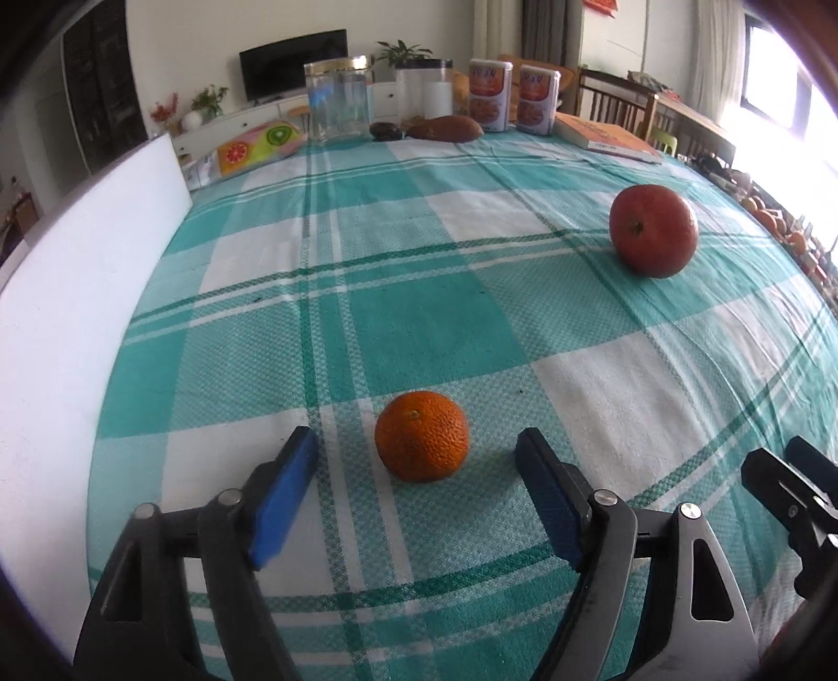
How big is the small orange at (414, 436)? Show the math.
Actual size ≈ 3.1 cm
Opposite edges: (374, 436), (469, 436)
Apparent size = 469 − 374 = 95 px
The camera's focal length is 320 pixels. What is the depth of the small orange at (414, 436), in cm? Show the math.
Distance from the camera = focal length × actual size ÷ apparent size = 320 × 3.1 ÷ 95 = 10.4 cm
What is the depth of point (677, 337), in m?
0.150
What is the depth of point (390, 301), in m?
0.169
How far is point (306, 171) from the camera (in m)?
0.307
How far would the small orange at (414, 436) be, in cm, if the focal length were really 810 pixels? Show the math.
Distance from the camera = focal length × actual size ÷ apparent size = 810 × 3.1 ÷ 95 = 26.4 cm
